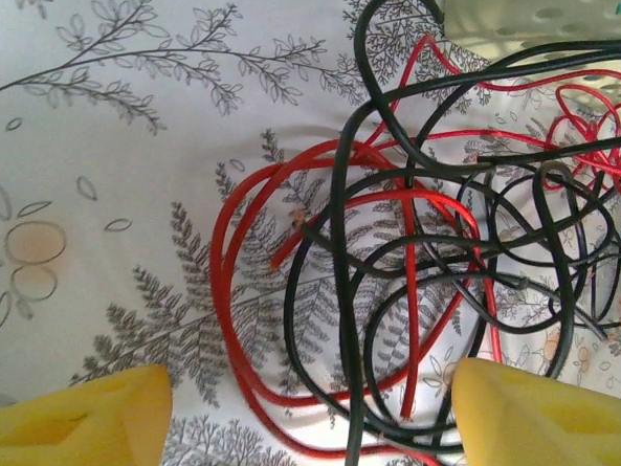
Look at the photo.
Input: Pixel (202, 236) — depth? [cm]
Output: About 12.1cm from the camera.
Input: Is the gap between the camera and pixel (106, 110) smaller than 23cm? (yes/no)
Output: Yes.
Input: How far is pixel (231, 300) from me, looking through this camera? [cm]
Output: I'd say 12.4cm.
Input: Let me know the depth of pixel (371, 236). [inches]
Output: About 5.9in.
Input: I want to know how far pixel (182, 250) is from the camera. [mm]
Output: About 118mm from the camera.
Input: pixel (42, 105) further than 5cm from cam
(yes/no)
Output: Yes.
